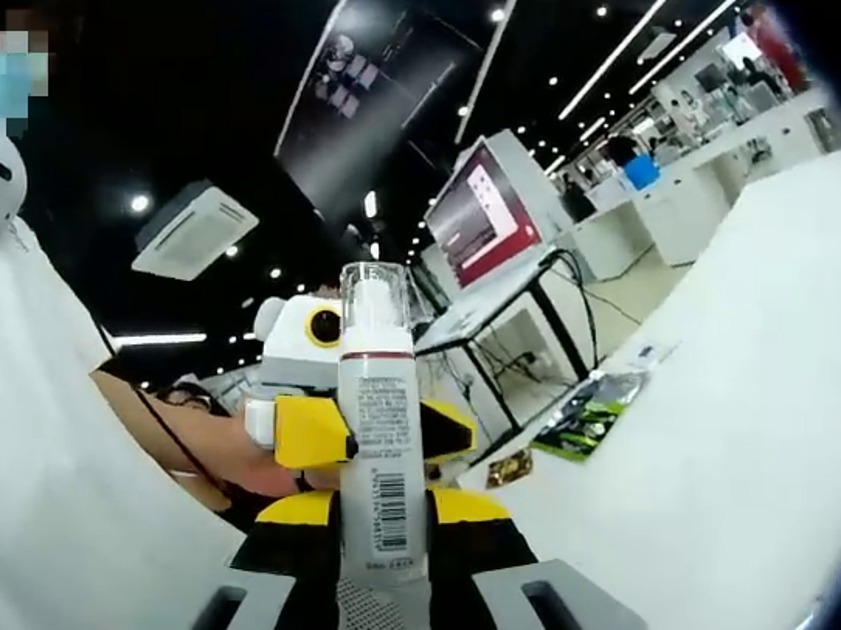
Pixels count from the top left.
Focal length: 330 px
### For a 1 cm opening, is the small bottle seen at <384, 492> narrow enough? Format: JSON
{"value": false}

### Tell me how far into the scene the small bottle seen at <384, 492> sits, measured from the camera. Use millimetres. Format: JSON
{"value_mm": 97}

